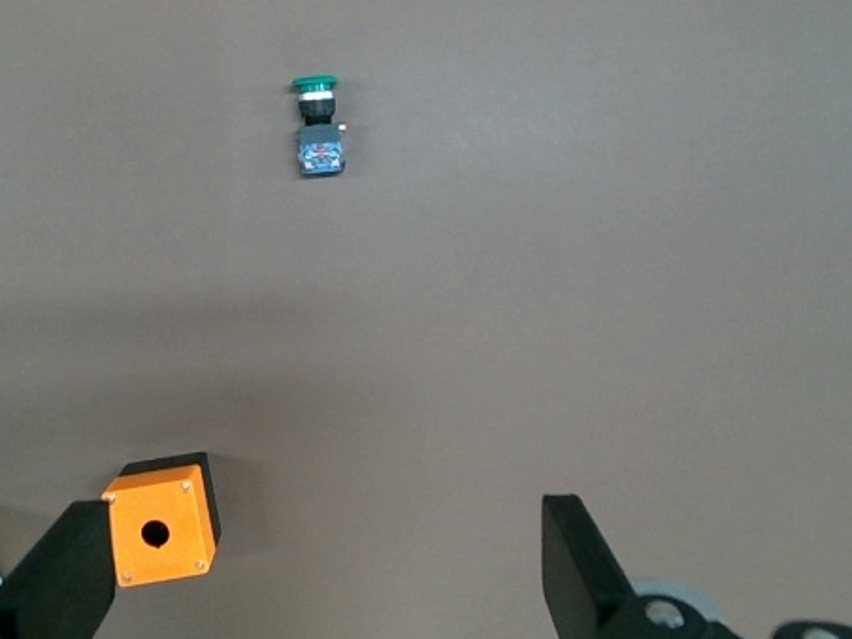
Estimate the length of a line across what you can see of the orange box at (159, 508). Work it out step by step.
Real size ≈ 9.5 cm
Edges: (152, 461), (172, 580)
Size in the image = √((172 − 152)² + (580 − 461)²) = 121 px
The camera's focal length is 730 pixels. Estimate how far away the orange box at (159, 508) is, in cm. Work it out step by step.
Distance = focal length × real size ÷ size in the image = 730 × 9.5 ÷ 121 = 57.3 cm
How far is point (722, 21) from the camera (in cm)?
61.3
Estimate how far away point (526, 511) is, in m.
0.642
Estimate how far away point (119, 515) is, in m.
0.567
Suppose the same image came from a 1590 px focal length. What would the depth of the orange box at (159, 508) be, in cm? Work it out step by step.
Distance = focal length × real size ÷ size in the image = 1590 × 9.5 ÷ 121 = 124.8 cm
